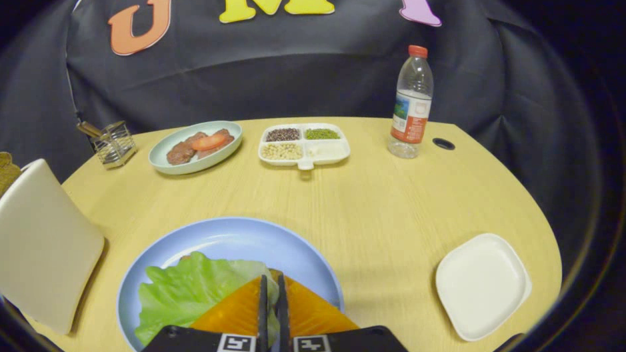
(1) I want to know how far the blue plate at (x=249, y=241) is from the camera. In cm, please. Roughly is fine.
Solution: 20
(2) Depth reading at the pale green dish at (x=166, y=153) (cm)? Roughly is fine.
Solution: 40
(3) Where along the depth axis is the white divided dish at (x=333, y=152), counting from the camera (cm)? Roughly is fine.
Solution: 37
